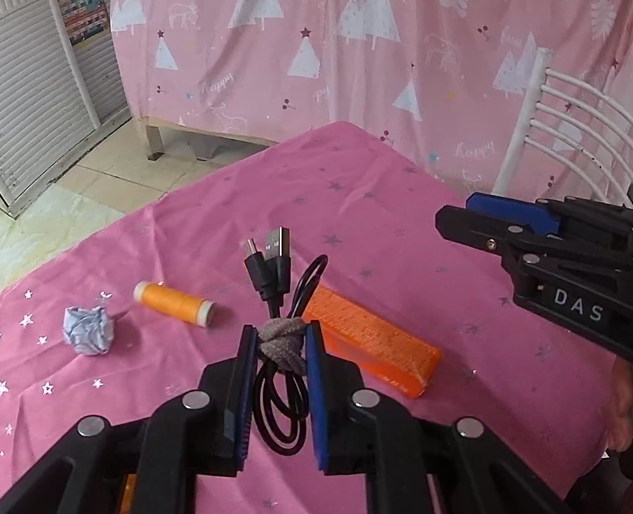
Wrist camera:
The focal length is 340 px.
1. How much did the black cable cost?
I can't tell the cable's price from the photo.
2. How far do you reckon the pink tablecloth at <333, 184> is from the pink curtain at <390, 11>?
85.7 centimeters.
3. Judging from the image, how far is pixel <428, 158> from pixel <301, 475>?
102.8 centimeters.
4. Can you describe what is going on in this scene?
A black gripper with blue pads is holding a bundled black cable over a table with a pink, star-patterned cover. A spool, a crumpled ball and a shiny orange item lie on the table, and part of another gripper is visible at the right. Behind it are a pink cloth printed with white trees, a white metal frame and a tiled floor.
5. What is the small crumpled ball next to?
The spool of thread.
